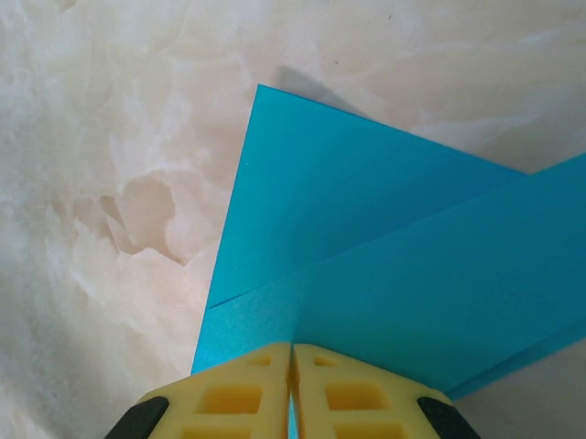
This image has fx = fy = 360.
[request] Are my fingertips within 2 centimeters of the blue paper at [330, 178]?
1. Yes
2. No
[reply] 2. No
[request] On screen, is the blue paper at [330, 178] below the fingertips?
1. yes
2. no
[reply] 2. no
